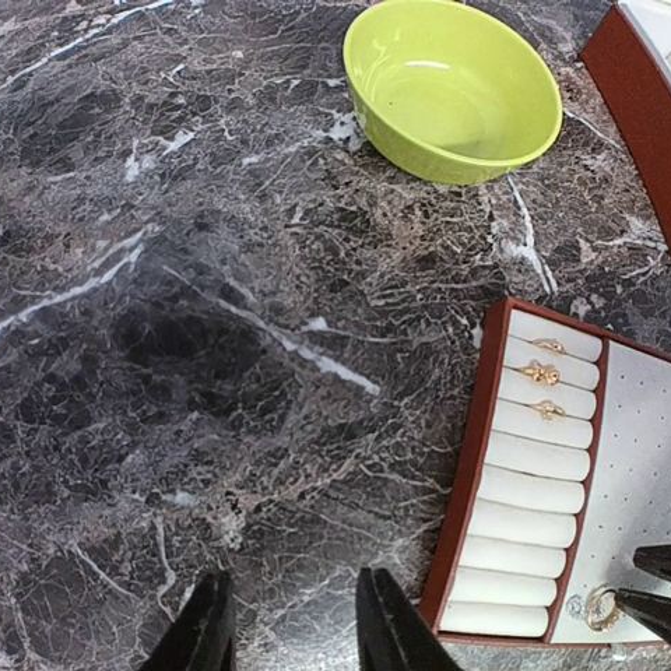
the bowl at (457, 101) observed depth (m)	0.24
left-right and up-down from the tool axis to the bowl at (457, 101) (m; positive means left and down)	-0.09, -0.11
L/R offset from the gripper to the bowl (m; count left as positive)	-0.09
